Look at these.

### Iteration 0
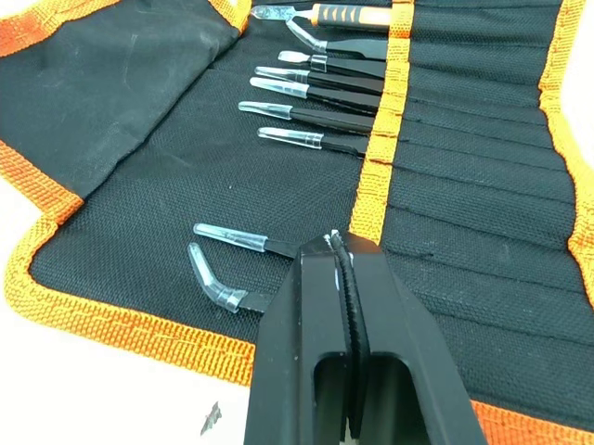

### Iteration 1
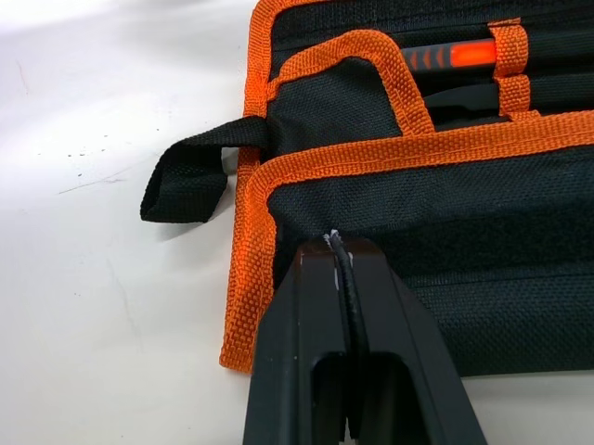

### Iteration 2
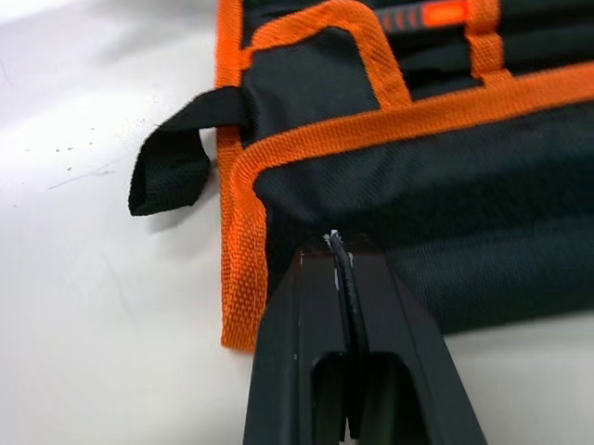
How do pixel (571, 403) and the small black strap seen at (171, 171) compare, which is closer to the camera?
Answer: pixel (571, 403)
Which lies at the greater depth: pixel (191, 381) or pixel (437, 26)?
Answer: pixel (437, 26)
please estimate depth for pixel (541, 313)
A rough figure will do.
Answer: roughly 92 millimetres
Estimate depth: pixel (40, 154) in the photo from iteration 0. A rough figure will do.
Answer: roughly 131 millimetres
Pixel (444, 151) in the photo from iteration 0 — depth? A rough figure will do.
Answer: roughly 131 millimetres
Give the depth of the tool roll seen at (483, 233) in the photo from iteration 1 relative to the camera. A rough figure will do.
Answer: roughly 94 millimetres
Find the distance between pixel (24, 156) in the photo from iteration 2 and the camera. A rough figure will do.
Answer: roughly 151 millimetres
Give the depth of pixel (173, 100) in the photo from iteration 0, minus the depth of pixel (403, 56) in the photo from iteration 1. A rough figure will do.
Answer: 25 millimetres
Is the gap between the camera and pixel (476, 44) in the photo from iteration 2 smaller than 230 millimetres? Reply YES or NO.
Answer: YES
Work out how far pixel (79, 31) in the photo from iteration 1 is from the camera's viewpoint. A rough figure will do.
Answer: roughly 201 millimetres
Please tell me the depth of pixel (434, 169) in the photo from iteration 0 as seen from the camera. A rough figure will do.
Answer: roughly 126 millimetres
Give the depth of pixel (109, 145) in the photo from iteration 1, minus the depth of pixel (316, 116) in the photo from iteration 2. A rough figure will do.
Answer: 28 millimetres
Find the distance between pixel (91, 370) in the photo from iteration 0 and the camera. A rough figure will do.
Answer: roughly 91 millimetres
